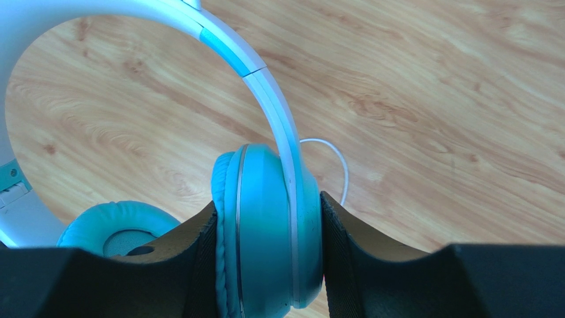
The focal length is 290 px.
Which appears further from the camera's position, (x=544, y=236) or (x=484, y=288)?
(x=544, y=236)

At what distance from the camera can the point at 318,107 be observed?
13.78 inches

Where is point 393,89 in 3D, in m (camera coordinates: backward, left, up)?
(-0.339, -0.137, 0.082)

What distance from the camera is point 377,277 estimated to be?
5.6cm

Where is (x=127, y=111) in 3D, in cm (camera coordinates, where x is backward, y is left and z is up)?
(-37.6, 20.1, 6.1)

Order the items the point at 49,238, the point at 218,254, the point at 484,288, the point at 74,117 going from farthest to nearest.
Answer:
the point at 74,117 > the point at 49,238 > the point at 218,254 > the point at 484,288

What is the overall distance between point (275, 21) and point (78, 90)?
0.28 metres

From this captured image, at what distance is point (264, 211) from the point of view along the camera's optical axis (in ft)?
0.35

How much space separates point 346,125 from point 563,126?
244 millimetres

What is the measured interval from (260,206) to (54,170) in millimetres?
421

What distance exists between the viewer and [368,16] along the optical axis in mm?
335

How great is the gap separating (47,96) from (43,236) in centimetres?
31.6

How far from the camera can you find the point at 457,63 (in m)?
0.33

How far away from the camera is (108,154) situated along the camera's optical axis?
38.4 centimetres

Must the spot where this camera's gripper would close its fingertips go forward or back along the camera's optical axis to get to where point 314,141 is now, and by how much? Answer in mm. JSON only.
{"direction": "forward", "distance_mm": 205}

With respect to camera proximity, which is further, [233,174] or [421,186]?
[421,186]

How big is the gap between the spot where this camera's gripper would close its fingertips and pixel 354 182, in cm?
22.4

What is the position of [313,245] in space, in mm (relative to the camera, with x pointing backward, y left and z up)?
(-111, -13, -34)

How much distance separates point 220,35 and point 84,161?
15.03 inches

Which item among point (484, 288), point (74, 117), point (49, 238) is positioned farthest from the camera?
point (74, 117)

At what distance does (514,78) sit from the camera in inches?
12.74

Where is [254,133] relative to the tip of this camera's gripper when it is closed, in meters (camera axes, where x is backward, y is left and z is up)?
(-0.211, 0.030, 0.048)

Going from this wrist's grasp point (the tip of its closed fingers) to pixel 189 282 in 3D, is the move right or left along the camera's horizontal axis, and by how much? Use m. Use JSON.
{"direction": "left", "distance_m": 0.021}

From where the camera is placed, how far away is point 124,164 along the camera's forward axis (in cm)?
38.3

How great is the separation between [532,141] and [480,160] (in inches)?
2.34

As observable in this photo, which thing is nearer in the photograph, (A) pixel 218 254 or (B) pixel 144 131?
(A) pixel 218 254

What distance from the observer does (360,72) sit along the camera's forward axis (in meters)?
0.34
